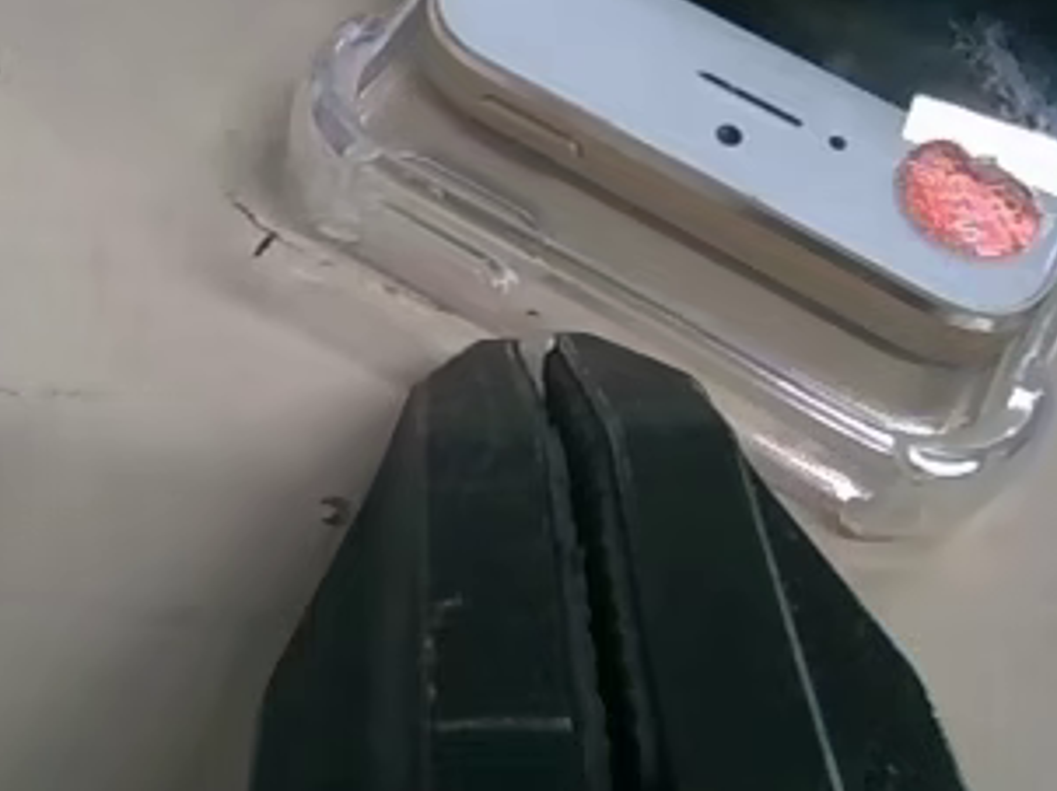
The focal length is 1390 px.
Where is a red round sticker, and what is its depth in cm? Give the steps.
Position in the image: (964, 201)
Opposite edges: (902, 172), (1033, 237)
Apparent size = sqrt((1033 - 902)^2 + (237 - 172)^2) = 146 px
Physical size ≈ 1.1 cm
Depth = focal length * physical size / apparent size = 1390 * 1.1 / 146 = 10.5 cm
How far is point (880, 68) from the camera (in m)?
0.113
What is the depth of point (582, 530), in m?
0.076
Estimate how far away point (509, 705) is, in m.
0.061
